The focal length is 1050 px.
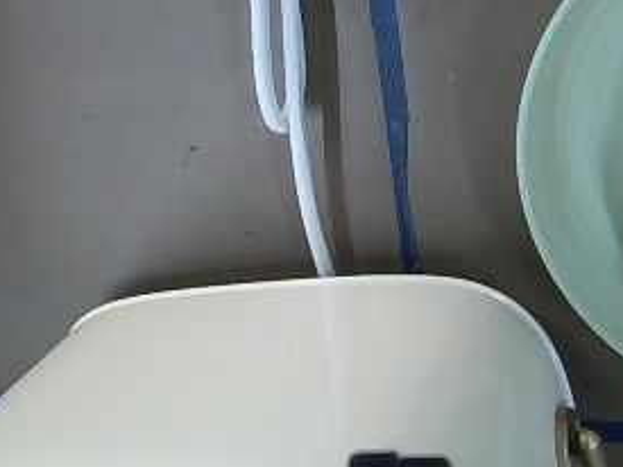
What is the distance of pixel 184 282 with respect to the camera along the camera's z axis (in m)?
0.482

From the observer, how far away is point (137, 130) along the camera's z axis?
0.459 m

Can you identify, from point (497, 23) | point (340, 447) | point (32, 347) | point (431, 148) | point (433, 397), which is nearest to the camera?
point (340, 447)

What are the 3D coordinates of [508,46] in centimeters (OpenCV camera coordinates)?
(7.5, -7.1, 39.0)

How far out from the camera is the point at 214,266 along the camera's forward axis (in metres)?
0.472

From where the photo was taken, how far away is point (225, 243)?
1.528ft

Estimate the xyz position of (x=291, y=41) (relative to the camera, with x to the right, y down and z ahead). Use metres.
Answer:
(-0.008, -0.074, 0.400)

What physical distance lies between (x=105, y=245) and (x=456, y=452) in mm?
220

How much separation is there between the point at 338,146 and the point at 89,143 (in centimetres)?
11.8

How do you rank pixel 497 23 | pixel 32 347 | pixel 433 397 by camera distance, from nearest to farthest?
1. pixel 433 397
2. pixel 497 23
3. pixel 32 347

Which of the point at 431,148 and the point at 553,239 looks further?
the point at 431,148

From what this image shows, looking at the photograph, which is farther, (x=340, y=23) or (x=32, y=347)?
(x=32, y=347)

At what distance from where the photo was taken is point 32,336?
20.65 inches

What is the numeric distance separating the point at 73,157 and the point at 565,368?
0.233 metres

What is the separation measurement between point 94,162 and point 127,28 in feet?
0.218

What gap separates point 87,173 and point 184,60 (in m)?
0.076

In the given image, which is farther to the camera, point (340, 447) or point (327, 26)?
point (327, 26)

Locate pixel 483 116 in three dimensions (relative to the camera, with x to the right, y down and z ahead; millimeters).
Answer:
(67, -45, 404)

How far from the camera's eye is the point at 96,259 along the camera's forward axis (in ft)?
1.617

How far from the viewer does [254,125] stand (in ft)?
1.440

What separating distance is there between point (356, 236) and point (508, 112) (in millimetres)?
86

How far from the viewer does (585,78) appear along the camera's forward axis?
376 millimetres

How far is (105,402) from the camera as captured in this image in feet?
1.276
